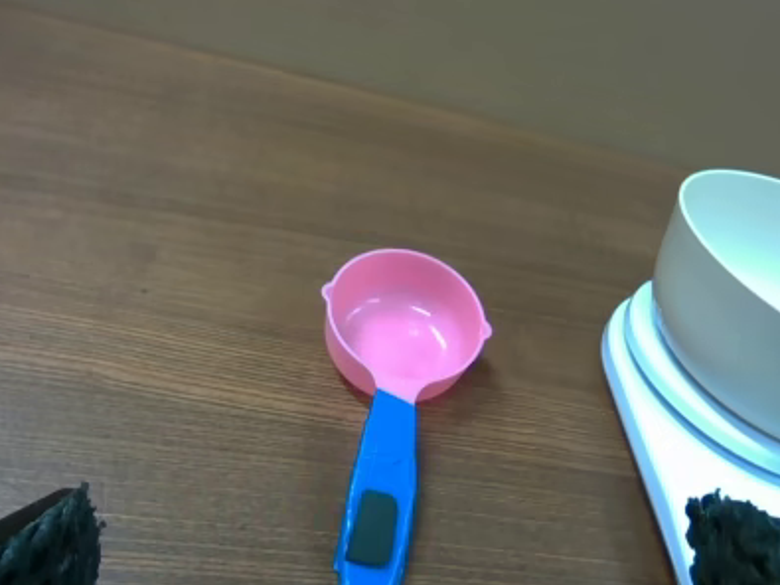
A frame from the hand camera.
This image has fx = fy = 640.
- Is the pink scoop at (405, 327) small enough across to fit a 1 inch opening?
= no
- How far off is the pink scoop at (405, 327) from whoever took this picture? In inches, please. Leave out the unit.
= 12.5
